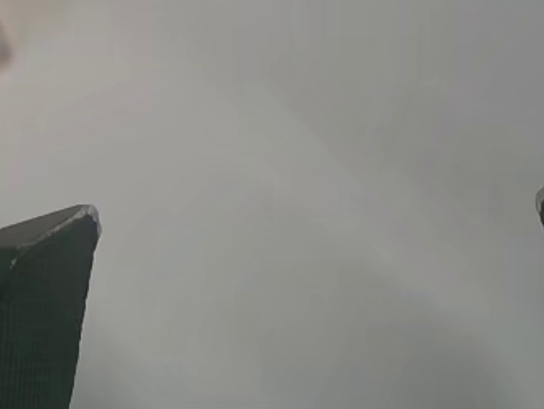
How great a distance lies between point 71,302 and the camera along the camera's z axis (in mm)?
89

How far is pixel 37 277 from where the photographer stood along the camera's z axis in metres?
0.08

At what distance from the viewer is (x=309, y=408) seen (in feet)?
0.42

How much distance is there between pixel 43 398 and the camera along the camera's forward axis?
7.8 centimetres

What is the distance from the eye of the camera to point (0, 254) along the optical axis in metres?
0.07

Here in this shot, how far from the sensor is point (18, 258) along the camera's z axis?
0.07 m

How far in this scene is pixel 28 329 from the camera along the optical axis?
0.07 m

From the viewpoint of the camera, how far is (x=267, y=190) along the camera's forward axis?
162mm
